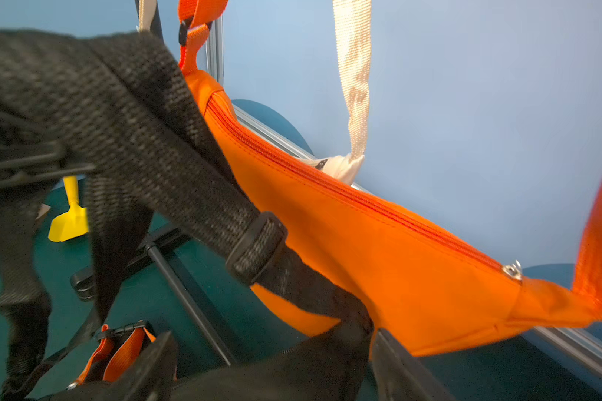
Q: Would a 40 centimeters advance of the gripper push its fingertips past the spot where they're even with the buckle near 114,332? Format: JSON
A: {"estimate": true}
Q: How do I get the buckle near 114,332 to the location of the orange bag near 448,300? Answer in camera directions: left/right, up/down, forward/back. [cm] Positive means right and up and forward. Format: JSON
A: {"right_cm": 33.8, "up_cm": 9.7, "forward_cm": -16.5}
